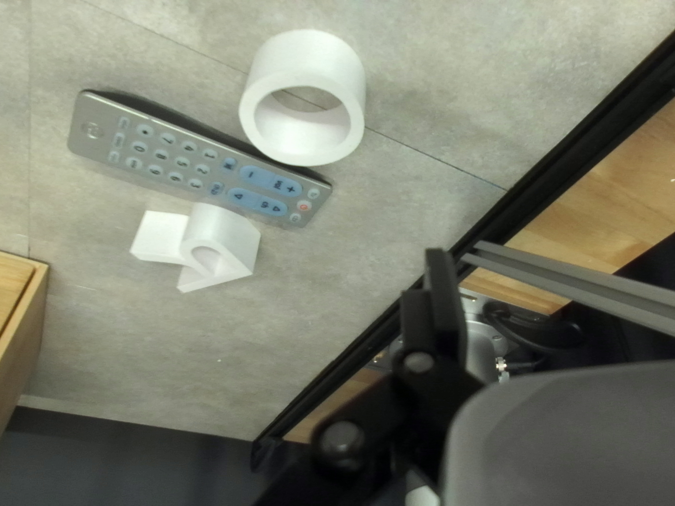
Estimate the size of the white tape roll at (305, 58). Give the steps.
Real size: about 7.2 cm
Edge pixels: (299, 165), (304, 29)
Size in the image = sqrt((304 - 299)^2 + (165 - 29)^2) = 136 px
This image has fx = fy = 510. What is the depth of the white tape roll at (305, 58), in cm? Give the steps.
Distance from the camera = focal length * real size / size in the image = 510 * 7.2 / 136 = 27.0 cm
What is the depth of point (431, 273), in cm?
13.5
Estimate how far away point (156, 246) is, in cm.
36.1
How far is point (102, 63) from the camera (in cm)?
28.5
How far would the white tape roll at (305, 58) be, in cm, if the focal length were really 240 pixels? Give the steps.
Distance from the camera = focal length * real size / size in the image = 240 * 7.2 / 136 = 12.7 cm
